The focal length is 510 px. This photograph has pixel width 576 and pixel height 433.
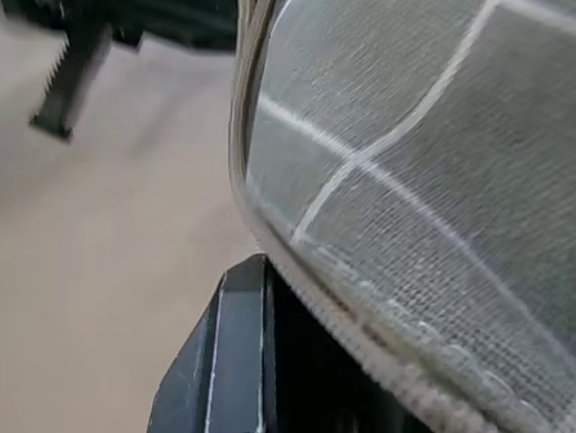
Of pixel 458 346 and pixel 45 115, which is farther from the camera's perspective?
pixel 45 115

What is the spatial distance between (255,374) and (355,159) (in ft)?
0.093

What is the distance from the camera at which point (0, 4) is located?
0.157 meters

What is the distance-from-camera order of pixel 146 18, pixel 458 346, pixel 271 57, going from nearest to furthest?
pixel 458 346 < pixel 271 57 < pixel 146 18

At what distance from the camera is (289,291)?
0.072 m

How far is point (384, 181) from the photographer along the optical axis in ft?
0.199

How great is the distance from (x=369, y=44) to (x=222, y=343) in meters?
0.042

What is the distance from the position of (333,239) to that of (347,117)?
0.015m

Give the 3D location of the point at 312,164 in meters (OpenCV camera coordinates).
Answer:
(0.003, -0.007, 0.066)

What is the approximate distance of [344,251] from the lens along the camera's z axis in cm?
6.1

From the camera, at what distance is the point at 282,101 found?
0.072 metres

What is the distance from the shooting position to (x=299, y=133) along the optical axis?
0.224 ft

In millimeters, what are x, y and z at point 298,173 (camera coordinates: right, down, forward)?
(1, -6, 67)

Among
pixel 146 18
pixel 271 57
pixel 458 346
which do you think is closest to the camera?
pixel 458 346

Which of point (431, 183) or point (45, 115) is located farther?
point (45, 115)

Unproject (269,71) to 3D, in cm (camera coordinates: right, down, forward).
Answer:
(-0.3, -2.1, 7.5)

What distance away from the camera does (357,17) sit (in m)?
0.066

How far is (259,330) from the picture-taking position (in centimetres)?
6.4

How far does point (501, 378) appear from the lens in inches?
2.11

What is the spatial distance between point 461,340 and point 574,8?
0.037 metres

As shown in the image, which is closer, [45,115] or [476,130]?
[476,130]

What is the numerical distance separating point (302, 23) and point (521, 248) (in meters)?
0.041

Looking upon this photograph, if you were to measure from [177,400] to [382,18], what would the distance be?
0.176ft
